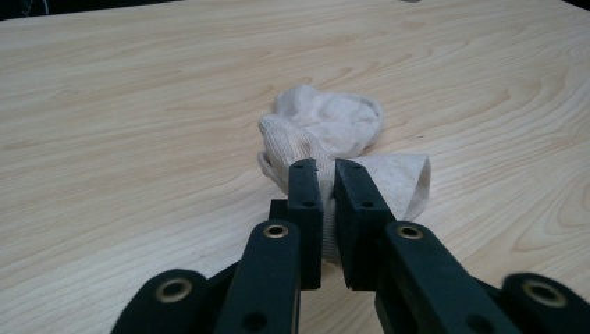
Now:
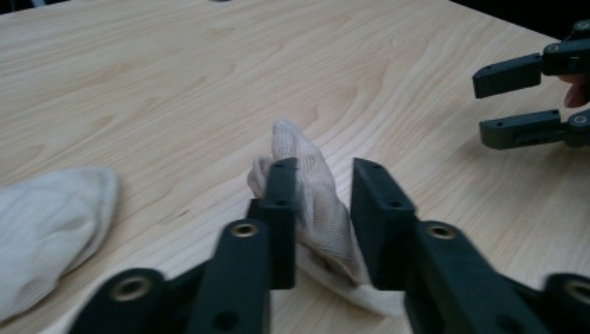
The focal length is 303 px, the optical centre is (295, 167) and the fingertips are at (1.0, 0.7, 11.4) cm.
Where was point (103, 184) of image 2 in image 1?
[371, 106]
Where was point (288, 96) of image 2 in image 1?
[482, 79]
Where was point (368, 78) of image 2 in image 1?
[549, 77]
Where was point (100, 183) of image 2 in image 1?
[369, 105]
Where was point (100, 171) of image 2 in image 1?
[365, 98]
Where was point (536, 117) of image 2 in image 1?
out of view
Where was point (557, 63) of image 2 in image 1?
out of view
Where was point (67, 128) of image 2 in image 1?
[323, 70]
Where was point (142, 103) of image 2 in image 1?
[369, 64]
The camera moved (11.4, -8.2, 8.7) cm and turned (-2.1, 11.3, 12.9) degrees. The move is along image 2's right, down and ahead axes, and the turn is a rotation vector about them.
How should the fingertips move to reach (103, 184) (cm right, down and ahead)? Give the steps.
In image 1: (371, 106)
Lens distortion: small
Corrected for the turn = (371, 106) rotated by (2.1, -11.3, -12.9) degrees = (294, 87)
Parallax in x = 294 - 103 = 191 px
Pixels from centre = 294 - 295 = -1 px
Depth = (focal length × move right - pixels from centre × move ahead) / parallax = (303 × 11.4 - (-1) × 8.7) / 191 = (3454.2 - (-8.7)) / 191 = 3462.9 / 191 = 18.1 cm
Right of the camera = (x - centre x) × depth / focal length = (103 - 295) × 18.1 / 303 = -11.5 cm
Down from the camera = (y - centre y) × depth / focal length = (184 - 167) × 18.1 / 303 = 1.0 cm
From the fingertips = (right, down, depth) - fingertips = (-11.5, 1.0, 18.1) - (1.0, 0.7, 11.4) = (-12.5, 0.3, 6.7) cm
Between the fingers? no
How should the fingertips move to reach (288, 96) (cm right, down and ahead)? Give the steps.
In image 1: (482, 79)
Lens distortion: small
Corrected for the turn = (482, 79) rotated by (2.1, -11.3, -12.9) degrees = (387, 45)
Parallax in x = 387 - 288 = 99 px
Pixels from centre = 387 - 295 = 92 px
Depth = (focal length × move right - pixels from centre × move ahead) / parallax = (303 × 11.4 - 92 × 8.7) / 99 = (3454.2 - 800.4) / 99 = 2653.8 / 99 = 26.8 cm
Right of the camera = (x - centre x) × depth / focal length = (288 - 295) × 26.8 / 303 = -0.6 cm
Down from the camera = (y - centre y) × depth / focal length = (96 - 167) × 26.8 / 303 = -6.3 cm
From the fingertips = (right, down, depth) - fingertips = (-0.6, -6.3, 26.8) - (1.0, 0.7, 11.4) = (-1.6, -7.0, 15.4) cm
Between the fingers? no
